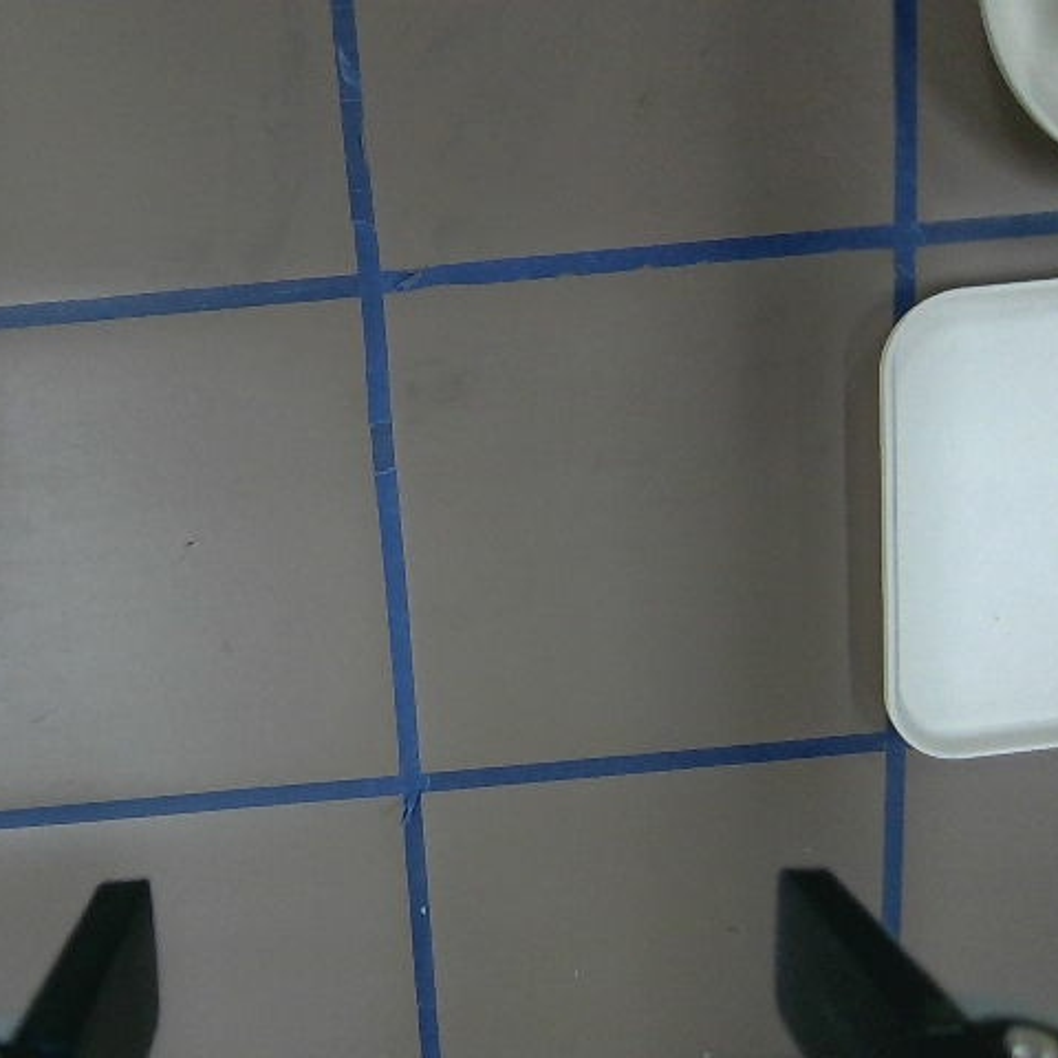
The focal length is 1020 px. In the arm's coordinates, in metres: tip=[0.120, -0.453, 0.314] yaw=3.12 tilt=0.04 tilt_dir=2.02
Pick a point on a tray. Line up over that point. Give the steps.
Tray: at (997, 530)
Spot straight below the gripper: (403, 560)
Offset right in the picture: about 0.280 m
Offset up in the picture: about 0.009 m
Picture right, in the arm's axes = (cos(yaw), sin(yaw)) = (cos(3.12), sin(3.12)) = (-1.000, 0.022)
Picture up, in the arm's axes = (-sin(yaw), cos(yaw)) = (-0.022, -1.000)
Move = offset right * picture right + offset up * picture up = 0.280 * (-1.000, 0.022) + 0.009 * (-0.022, -1.000) = (-0.280, -0.003) m
New position = tip + move = (0.120, -0.453) + (-0.280, -0.003) = (-0.160, -0.456) m
Length of the move = sqrt((-0.280)^2 + (-0.003)^2) = 0.280 m
Lined up before the move (within 0.02 m)? 0.280 >= 0.02, so no
